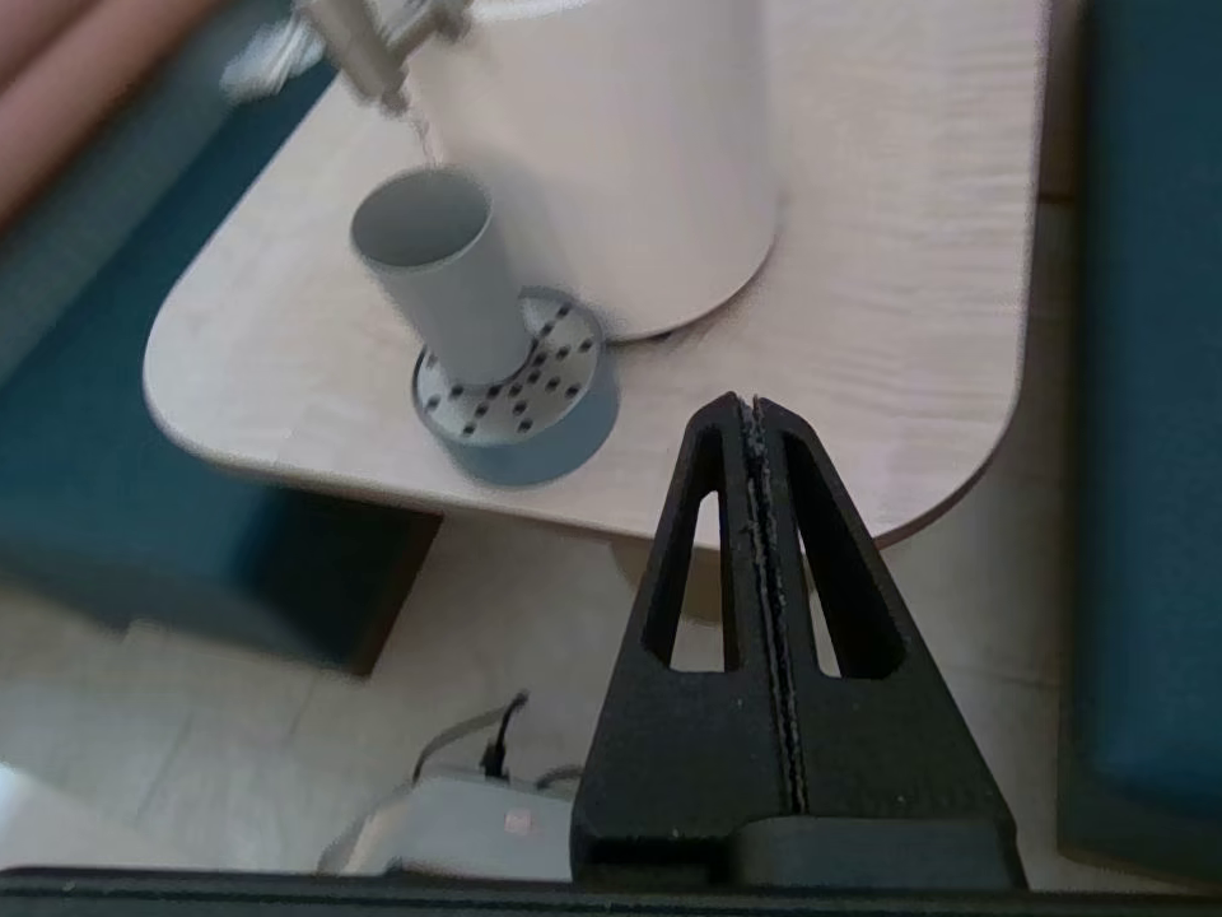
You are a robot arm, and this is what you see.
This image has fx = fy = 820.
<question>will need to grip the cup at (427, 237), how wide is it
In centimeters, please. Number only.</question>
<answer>6.3</answer>
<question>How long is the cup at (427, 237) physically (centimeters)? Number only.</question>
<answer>12.1</answer>
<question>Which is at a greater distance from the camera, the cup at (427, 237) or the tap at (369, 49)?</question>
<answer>cup</answer>
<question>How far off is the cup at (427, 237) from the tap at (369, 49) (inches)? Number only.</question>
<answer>4.4</answer>
